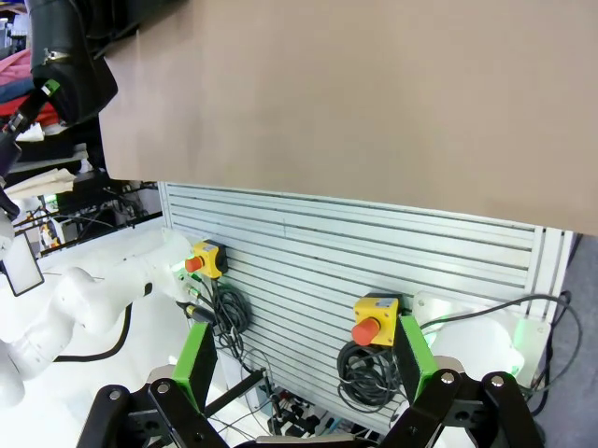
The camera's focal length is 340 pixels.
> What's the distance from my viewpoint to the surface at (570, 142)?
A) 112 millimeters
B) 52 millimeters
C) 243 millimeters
C
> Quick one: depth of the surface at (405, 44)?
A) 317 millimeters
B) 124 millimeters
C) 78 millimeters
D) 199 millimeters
A
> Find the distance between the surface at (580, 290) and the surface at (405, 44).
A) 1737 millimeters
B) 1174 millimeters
B
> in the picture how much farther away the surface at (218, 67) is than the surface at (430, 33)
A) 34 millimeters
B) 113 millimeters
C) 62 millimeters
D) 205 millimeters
D
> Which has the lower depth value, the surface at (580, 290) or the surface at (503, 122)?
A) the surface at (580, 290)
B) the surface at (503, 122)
B
